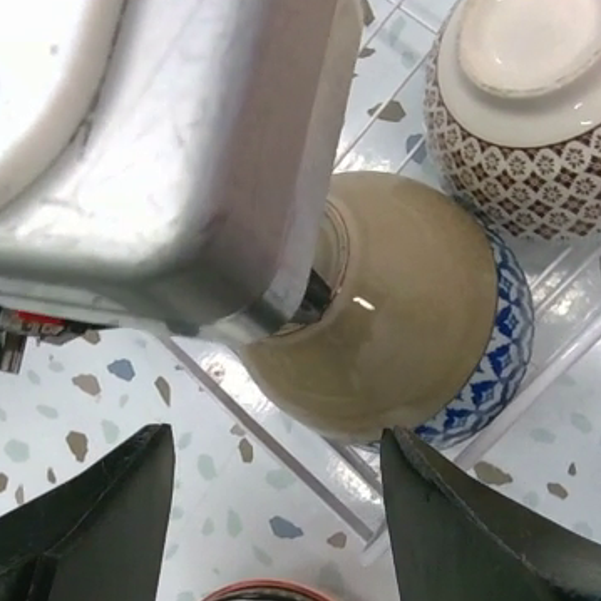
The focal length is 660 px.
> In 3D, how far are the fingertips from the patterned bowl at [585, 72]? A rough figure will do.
Approximately 0.16 metres.
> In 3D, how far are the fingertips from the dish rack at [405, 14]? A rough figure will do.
Approximately 0.29 metres.
